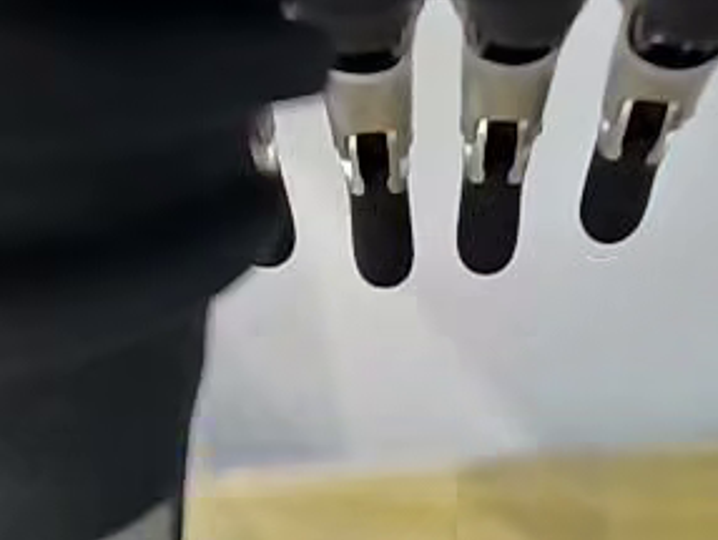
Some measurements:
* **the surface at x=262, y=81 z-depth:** 5.9 centimeters.
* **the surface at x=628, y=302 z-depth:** 17.5 centimeters.
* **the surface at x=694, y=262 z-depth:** 16.9 centimeters.
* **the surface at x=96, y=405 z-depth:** 5.9 centimeters.
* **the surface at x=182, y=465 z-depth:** 7.2 centimeters.
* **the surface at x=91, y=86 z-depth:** 5.0 centimeters.
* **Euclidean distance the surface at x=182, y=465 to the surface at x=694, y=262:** 13.2 centimeters.
